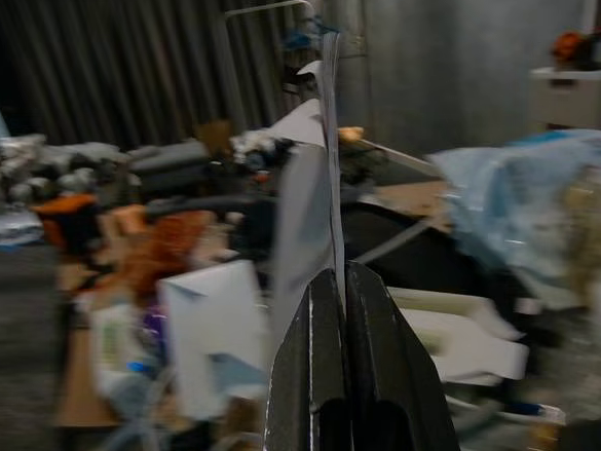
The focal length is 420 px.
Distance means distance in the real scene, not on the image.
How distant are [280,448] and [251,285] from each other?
0.226 m

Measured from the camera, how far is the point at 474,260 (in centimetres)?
30.9

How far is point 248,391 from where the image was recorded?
0.806 feet

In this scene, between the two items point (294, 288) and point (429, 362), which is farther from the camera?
point (294, 288)

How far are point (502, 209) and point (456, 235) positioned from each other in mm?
40

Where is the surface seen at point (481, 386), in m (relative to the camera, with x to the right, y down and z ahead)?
(0.093, 0.084, 0.214)

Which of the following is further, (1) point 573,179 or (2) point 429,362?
(1) point 573,179

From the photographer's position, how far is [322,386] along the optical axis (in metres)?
0.067

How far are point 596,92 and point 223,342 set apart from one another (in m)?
1.170

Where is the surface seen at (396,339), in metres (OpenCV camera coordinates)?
(0.017, 0.021, 0.075)

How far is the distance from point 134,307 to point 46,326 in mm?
91

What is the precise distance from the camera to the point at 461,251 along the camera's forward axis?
31.7 cm

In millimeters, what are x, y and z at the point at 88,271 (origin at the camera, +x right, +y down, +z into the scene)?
(-286, 63, 566)

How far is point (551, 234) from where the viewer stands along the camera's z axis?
270 mm

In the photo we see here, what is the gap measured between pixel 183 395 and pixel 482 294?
20.8 cm

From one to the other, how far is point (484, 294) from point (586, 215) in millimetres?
81

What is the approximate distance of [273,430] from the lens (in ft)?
0.212

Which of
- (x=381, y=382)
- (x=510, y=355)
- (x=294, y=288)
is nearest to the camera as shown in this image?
(x=381, y=382)

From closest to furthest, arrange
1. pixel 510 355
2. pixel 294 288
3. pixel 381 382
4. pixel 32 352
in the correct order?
1. pixel 381 382
2. pixel 294 288
3. pixel 510 355
4. pixel 32 352

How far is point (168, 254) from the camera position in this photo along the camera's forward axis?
0.449m

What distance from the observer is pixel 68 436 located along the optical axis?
11.55 inches

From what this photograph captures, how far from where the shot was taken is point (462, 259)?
318 millimetres

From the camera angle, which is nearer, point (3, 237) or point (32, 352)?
point (32, 352)
